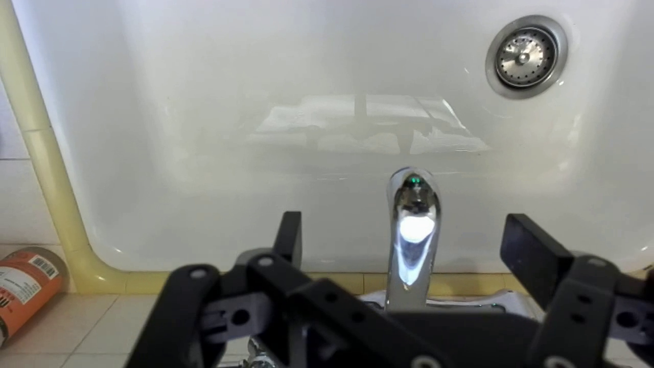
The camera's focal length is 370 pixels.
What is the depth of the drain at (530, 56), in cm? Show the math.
Physical size ≈ 11.1 cm
Opposite edges: (487, 56), (566, 56)
Size in the image = 566 - 487 = 79 px
Distance = focal length · physical size / size in the image = 370 · 11.1 / 79 = 52.0 cm
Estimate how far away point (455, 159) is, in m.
0.590
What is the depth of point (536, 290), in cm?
13.4
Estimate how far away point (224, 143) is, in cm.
58.5
